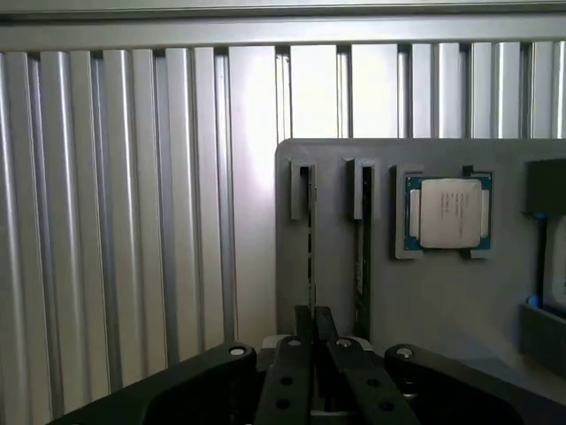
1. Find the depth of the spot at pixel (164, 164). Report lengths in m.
0.228
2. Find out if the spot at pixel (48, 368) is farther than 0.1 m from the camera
Yes
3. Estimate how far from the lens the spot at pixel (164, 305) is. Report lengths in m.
0.231
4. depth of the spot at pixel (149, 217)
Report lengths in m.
0.228
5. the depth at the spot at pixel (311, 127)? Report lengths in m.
0.226
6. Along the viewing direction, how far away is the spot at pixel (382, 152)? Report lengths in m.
0.219
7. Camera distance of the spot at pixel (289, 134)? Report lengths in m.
0.227
